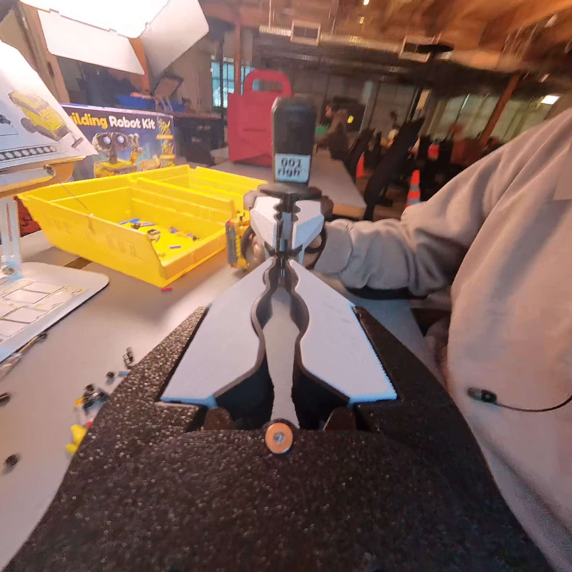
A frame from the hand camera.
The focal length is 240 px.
Operator: At what distance from the camera does the grey sleeve at x=402, y=244 appear?
1: 29 inches
2: 15 inches
Robot: 2: 15 inches
Operator: Calculate the distance from the printed sheet at x=31, y=303 to the beam at x=283, y=247.
1: 29 inches
2: 15 inches
Robot: 2: 15 inches
Operator: Which is the more faraway one, the grey table at x=130, y=322 or the kit box at x=124, y=136?
1: the kit box
2: the grey table
Robot: 1: the kit box
Operator: How much distance separates the camera from the beam at x=283, y=247?
1: 7 inches
2: 13 inches
3: 3 inches
Robot: 1: 7 inches
Operator: Please tell me the depth of the printed sheet at x=31, y=303 as seen from the camera.
1: 13 inches
2: 24 inches
3: 85 inches
4: 45 inches
Robot: 1: 13 inches
Operator: the depth at the surface at x=55, y=241?
1: 79 inches
2: 168 inches
3: 17 inches
4: 37 inches
Robot: 3: 17 inches
